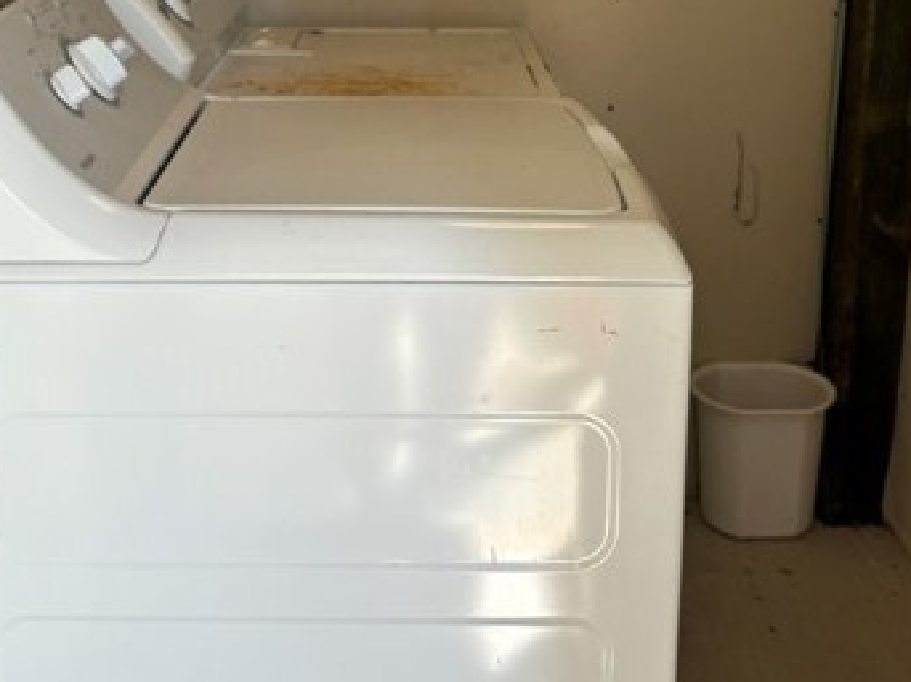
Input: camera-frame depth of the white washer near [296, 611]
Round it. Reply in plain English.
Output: The distance between the camera and the white washer near [296, 611] comes out to 6 ft.
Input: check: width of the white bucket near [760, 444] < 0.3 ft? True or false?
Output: false
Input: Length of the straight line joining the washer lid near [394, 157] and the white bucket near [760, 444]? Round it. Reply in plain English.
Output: Straight-line distance, the washer lid near [394, 157] to the white bucket near [760, 444]: 4 ft.
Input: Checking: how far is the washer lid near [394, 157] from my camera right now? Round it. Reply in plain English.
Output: The camera is separated from the washer lid near [394, 157] by 6 ft.
